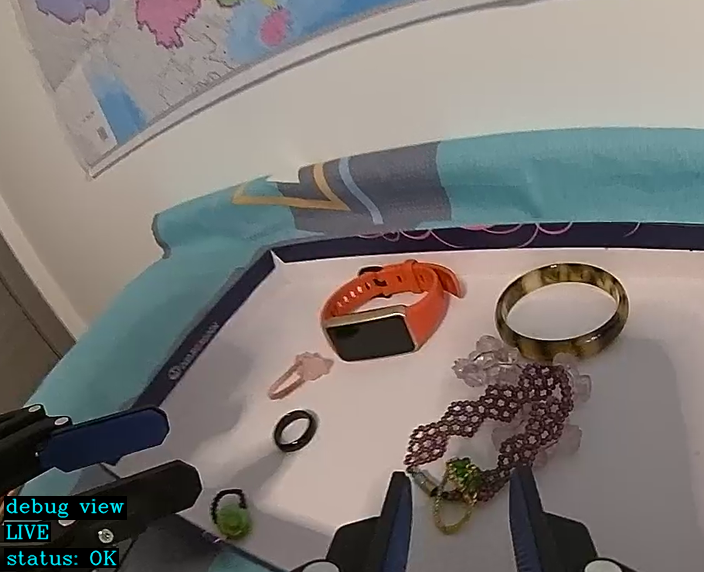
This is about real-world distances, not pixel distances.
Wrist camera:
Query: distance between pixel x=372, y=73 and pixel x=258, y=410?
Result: A straight line from pixel x=372, y=73 to pixel x=258, y=410 would be 25 cm long.
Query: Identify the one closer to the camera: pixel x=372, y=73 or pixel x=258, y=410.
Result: In the depth comparison of pixel x=372, y=73 and pixel x=258, y=410, the closer one is pixel x=258, y=410.
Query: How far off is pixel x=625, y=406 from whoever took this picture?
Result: From where the picture was taken, pixel x=625, y=406 is about 15 cm away.
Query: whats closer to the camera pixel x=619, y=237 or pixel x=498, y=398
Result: Between pixel x=619, y=237 and pixel x=498, y=398, the one that comes first in depth is pixel x=498, y=398.
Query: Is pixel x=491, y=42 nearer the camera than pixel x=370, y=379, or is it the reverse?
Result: In the depth comparison of pixel x=491, y=42 and pixel x=370, y=379, the closer one is pixel x=370, y=379.
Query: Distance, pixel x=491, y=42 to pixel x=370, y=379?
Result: The real-world distance between pixel x=491, y=42 and pixel x=370, y=379 is approximately 23 cm.
